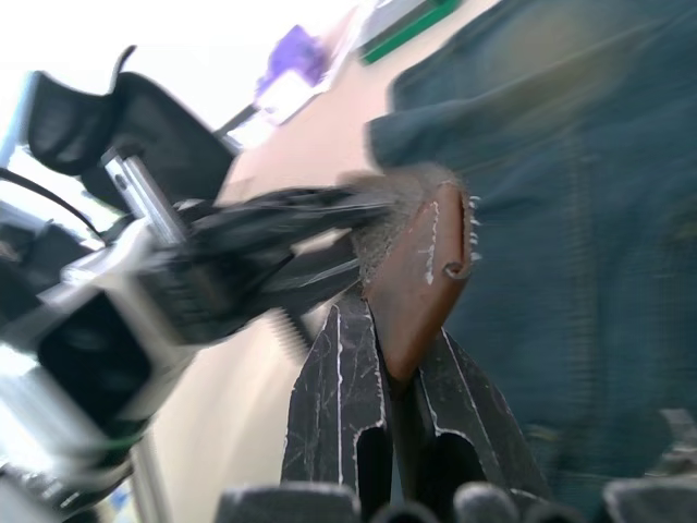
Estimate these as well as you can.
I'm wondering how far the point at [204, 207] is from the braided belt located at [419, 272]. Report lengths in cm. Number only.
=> 11
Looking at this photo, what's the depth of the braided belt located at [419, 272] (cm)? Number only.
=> 7
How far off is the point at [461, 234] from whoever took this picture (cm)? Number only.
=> 6
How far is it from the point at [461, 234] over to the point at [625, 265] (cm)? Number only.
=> 18
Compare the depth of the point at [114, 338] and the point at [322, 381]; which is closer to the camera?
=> point at [322, 381]
